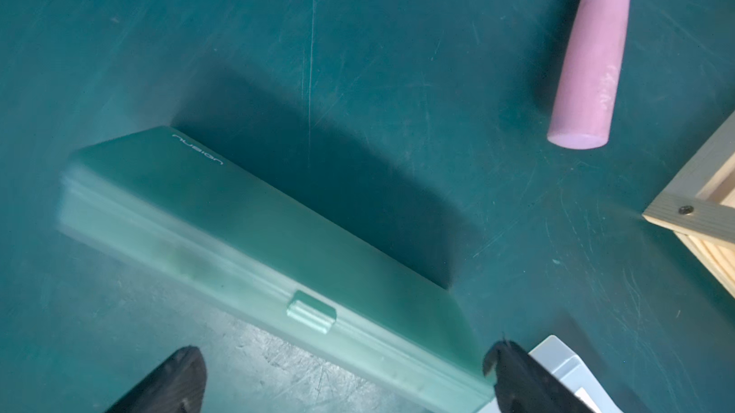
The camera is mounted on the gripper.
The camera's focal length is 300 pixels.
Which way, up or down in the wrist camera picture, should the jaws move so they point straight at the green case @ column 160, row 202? Up.
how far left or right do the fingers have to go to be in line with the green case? Left: 0.066 meters.
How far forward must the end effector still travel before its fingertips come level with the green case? Around 0.027 meters.
